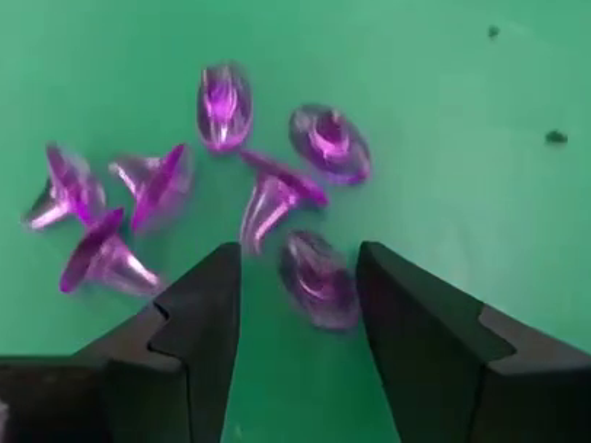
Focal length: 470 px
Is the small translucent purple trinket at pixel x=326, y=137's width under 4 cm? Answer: yes
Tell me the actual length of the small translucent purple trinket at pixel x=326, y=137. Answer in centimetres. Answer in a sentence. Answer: Tip to tip, the small translucent purple trinket at pixel x=326, y=137 measures about 2.5 cm.
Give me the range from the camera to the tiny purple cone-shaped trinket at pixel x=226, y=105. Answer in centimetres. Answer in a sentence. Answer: The range from the camera to the tiny purple cone-shaped trinket at pixel x=226, y=105 is 12.3 cm.
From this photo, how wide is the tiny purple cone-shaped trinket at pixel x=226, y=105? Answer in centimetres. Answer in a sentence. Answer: Edge to edge, the tiny purple cone-shaped trinket at pixel x=226, y=105 spans 1.4 cm.
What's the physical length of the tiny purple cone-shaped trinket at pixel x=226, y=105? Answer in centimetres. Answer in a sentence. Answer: The actual length of the tiny purple cone-shaped trinket at pixel x=226, y=105 is close to 2.5 cm.
